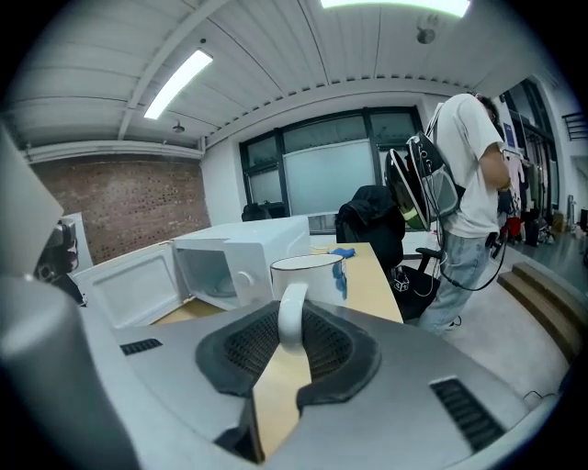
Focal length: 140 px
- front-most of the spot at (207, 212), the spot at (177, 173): the spot at (177, 173)
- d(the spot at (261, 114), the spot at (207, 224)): 2.82 meters
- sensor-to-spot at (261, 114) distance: 2.08 meters
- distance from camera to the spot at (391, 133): 1.86 meters
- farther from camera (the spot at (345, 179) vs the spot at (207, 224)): the spot at (207, 224)
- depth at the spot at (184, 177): 2.60 meters
